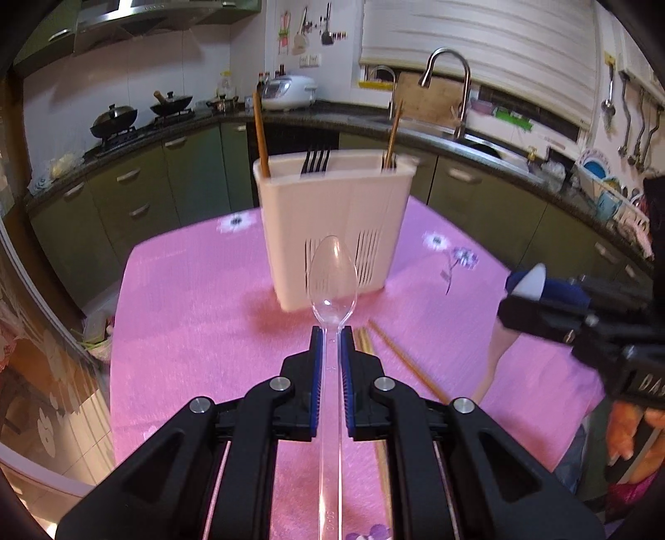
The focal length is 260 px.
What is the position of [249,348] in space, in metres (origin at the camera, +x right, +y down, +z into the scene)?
(-0.083, 0.078, 0.249)

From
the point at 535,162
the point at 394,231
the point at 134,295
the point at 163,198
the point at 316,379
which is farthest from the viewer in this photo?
the point at 163,198

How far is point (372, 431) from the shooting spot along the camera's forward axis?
0.07 m

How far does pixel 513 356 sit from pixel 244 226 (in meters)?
0.45

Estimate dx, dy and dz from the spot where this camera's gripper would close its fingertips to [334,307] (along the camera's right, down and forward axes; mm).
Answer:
(3, -15, 12)

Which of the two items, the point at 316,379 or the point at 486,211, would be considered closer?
the point at 316,379

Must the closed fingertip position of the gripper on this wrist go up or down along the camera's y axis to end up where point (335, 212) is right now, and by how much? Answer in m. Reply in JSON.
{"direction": "up", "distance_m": 0.086}

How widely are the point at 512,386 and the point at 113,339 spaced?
47.9 centimetres

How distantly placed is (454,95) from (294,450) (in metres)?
1.45

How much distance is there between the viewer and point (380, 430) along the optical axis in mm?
66

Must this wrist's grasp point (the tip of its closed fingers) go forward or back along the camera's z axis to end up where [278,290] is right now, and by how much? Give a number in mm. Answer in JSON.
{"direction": "forward", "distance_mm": 135}

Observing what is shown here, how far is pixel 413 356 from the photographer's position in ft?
0.82

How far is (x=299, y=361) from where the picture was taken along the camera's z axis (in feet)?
0.31

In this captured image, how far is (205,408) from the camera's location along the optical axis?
63mm

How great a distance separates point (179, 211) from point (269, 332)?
1.45 m

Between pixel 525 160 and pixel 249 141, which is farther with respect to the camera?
pixel 249 141

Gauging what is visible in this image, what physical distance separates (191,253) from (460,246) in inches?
17.49

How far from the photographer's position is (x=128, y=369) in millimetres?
205

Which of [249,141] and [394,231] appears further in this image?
[249,141]

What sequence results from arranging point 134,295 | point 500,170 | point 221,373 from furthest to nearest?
point 500,170, point 134,295, point 221,373

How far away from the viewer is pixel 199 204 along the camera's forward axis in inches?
57.52

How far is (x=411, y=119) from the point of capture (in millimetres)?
1112

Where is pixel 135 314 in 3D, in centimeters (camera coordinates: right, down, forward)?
(-25.5, 5.5, 26.2)

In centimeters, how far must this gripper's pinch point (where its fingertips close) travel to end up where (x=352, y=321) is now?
15.3

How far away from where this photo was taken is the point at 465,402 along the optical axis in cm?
6.5

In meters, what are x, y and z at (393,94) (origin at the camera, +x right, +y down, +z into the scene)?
(0.347, -0.970, 1.118)

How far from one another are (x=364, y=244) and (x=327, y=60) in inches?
63.69
